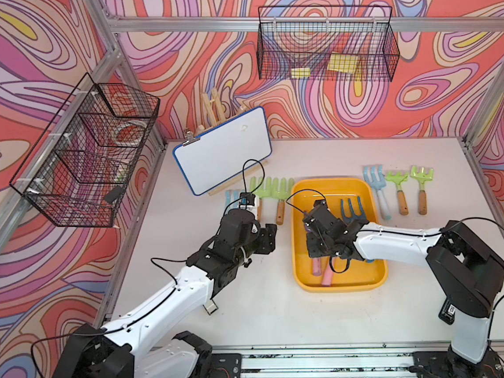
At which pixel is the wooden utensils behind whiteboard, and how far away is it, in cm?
(211, 111), 90.7 cm
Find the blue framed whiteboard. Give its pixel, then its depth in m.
(215, 157), 0.665 m
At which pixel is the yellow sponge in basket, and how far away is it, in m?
(347, 63), 0.914 m
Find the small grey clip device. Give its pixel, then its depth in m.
(210, 306), 0.823 m
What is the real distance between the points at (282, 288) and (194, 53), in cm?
74.7
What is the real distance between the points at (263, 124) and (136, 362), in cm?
72.7
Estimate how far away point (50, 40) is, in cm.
72.6
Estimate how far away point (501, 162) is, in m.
1.078
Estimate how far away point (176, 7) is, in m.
0.893
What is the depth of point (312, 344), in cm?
80.5
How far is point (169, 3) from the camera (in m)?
0.886
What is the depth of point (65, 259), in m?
0.776
